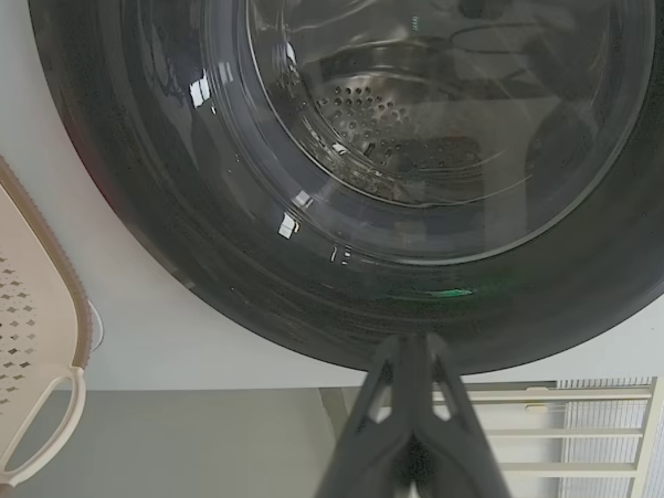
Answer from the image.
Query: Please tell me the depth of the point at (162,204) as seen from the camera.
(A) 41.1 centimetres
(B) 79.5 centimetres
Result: A
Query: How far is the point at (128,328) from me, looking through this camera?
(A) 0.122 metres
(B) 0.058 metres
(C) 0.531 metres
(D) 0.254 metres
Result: C
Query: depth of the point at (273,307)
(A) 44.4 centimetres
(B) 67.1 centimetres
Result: A
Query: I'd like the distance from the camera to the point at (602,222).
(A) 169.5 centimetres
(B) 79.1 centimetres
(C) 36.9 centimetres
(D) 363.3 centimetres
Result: C
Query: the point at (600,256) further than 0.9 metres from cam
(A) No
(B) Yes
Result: A
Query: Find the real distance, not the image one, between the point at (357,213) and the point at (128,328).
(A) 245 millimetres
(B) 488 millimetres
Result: A
